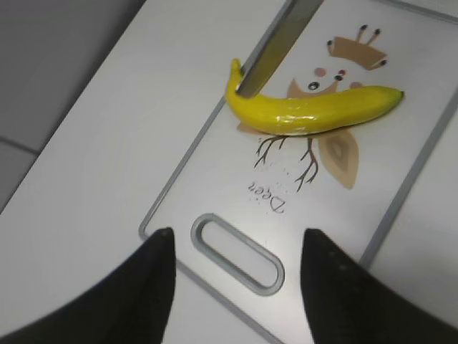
**Is the blade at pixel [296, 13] inside a full-height crop that spans from the image's left edge to the gripper?**
no

**Looking through the wrist camera, on which side of the gripper would you find the blade: left or right?**
right

